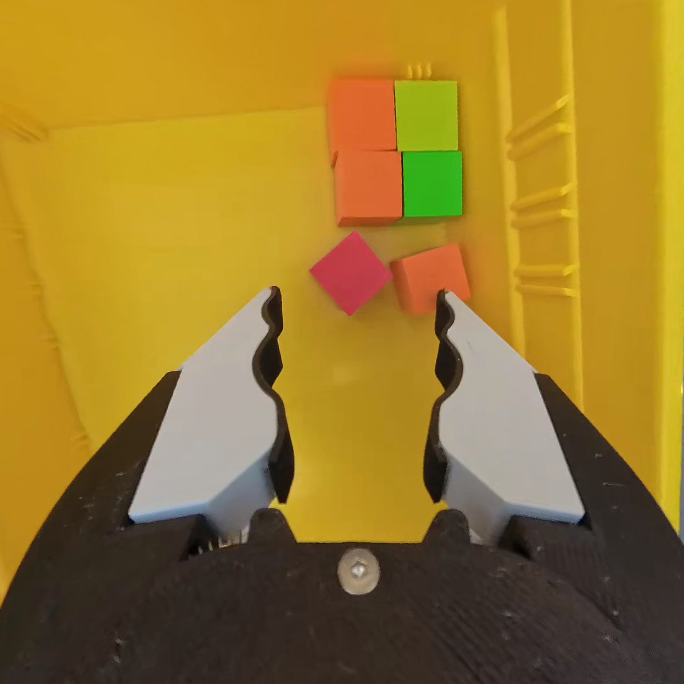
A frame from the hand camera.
> What's farther from the viewpoint: the spot at pixel x=650, y=429 or the spot at pixel x=138, y=638?
A: the spot at pixel x=650, y=429 B: the spot at pixel x=138, y=638
A
> Relative to the camera, is the spot at pixel x=384, y=455 farther off than the spot at pixel x=433, y=217?
A: Yes B: No
A
> the camera and the spot at pixel x=267, y=419 more than 0.04 metres apart?
A: Yes B: No
A
